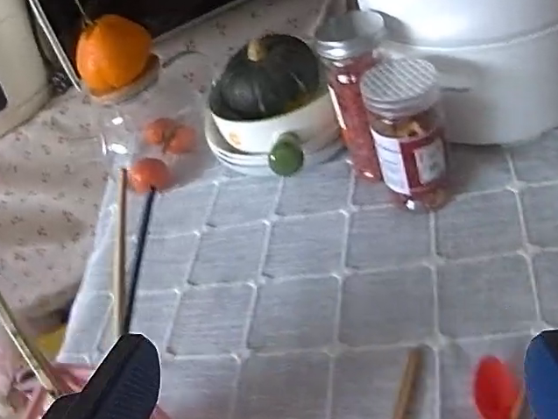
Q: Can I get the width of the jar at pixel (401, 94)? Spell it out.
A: fifty-four millimetres
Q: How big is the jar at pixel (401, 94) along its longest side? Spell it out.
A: one hundred twenty-one millimetres
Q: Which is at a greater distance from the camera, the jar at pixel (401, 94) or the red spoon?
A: the jar
